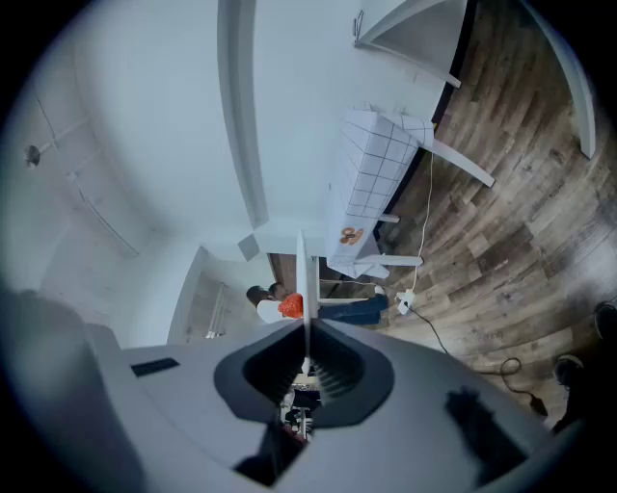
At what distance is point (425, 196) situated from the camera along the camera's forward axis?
91.4 cm

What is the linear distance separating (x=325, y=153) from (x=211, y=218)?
126.0 cm

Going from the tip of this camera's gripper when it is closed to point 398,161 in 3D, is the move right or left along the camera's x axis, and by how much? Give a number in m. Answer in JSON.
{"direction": "right", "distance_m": 0.301}

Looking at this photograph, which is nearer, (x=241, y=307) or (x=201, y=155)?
(x=201, y=155)

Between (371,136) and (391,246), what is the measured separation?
122.9 cm

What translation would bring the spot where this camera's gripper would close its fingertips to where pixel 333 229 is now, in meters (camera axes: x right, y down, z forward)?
(0.138, -0.144, 0.707)

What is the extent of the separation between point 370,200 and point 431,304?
2.915 ft

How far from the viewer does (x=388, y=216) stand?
125.9 cm

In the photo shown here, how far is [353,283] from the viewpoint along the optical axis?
90.85 inches

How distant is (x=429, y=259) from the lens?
2.875 ft

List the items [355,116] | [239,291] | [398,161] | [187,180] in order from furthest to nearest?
[239,291] > [187,180] > [355,116] > [398,161]

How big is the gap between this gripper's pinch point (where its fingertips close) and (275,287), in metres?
2.017

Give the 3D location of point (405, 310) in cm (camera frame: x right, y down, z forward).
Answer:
(79.8, 54.4, 103.3)

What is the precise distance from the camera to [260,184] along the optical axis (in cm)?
121.6

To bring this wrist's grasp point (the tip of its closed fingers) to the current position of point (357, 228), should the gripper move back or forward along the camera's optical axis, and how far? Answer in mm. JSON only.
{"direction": "forward", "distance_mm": 535}

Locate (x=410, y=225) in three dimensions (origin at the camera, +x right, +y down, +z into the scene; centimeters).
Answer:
(85.6, -17.0, 109.7)

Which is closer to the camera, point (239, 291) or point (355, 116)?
point (355, 116)

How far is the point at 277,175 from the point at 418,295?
1.491 meters

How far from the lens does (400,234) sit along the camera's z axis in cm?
122.5

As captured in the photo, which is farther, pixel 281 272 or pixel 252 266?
pixel 281 272

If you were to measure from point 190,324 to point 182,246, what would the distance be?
186.5 cm

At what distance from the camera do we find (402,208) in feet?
3.899

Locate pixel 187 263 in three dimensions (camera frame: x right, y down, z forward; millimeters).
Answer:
(-1330, 193, 1307)

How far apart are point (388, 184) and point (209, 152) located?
1.143m

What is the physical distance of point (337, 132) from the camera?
0.854 meters

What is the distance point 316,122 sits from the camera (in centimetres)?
81.0

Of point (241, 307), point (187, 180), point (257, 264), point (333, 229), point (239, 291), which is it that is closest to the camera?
point (333, 229)
